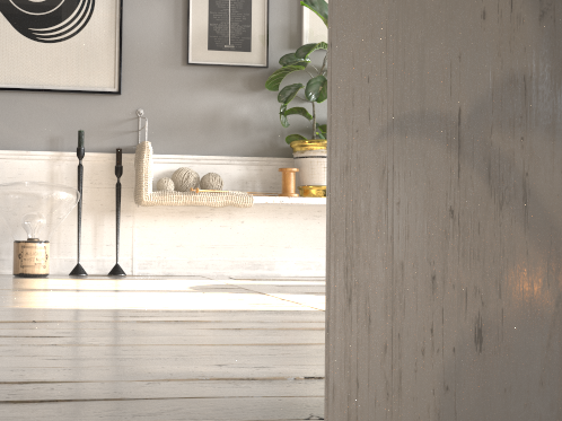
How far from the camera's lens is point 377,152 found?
2.63 feet

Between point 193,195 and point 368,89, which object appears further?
point 193,195

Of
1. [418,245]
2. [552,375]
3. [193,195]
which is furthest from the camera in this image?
[193,195]

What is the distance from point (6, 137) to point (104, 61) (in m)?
0.60

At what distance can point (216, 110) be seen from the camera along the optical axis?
4.99 m

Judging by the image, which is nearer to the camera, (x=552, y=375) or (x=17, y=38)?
(x=552, y=375)

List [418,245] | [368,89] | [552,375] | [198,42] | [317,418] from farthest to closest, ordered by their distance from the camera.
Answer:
[198,42], [317,418], [368,89], [418,245], [552,375]

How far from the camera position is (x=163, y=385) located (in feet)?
4.81

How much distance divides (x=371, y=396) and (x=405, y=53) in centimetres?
27

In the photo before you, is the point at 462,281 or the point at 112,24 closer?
the point at 462,281

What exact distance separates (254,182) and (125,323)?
8.79 ft

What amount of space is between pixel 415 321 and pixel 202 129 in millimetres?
4311

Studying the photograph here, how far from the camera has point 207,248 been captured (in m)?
4.97

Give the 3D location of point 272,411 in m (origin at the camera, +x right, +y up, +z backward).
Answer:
(-0.01, -0.26, -1.28)

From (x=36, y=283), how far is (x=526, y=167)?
141 inches

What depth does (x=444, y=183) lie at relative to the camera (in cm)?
68

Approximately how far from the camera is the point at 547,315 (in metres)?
0.55

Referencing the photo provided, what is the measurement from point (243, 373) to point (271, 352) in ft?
1.03

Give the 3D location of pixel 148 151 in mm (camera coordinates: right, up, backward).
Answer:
(-615, 272, -4592)

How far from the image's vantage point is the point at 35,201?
4.32 meters

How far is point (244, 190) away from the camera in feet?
16.5

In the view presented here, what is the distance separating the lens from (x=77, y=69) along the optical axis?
4799mm

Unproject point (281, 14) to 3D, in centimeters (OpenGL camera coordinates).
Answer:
(0, 100, -509)
